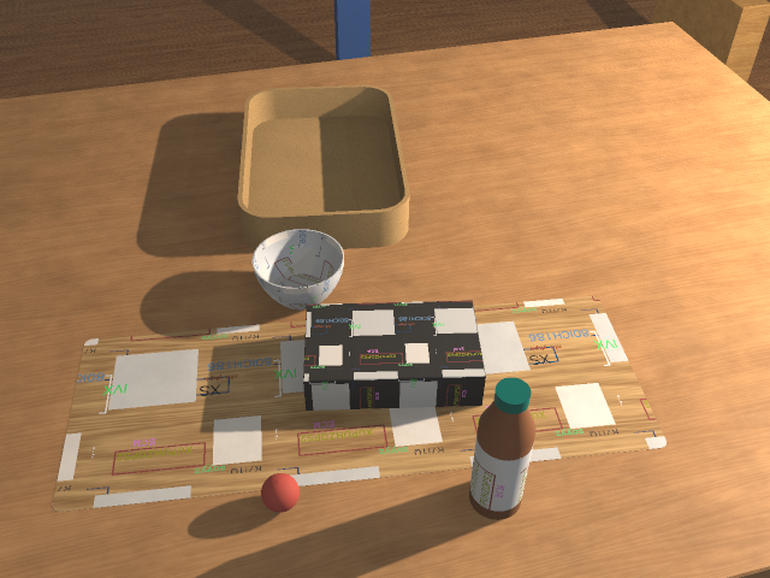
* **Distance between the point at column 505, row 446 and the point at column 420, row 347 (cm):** 20.0
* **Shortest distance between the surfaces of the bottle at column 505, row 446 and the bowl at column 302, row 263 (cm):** 28.0
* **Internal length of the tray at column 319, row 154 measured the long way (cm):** 32.1
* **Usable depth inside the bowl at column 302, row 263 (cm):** 5.3
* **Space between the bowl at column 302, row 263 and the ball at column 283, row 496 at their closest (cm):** 22.9
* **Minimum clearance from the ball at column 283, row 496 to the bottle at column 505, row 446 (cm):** 16.4
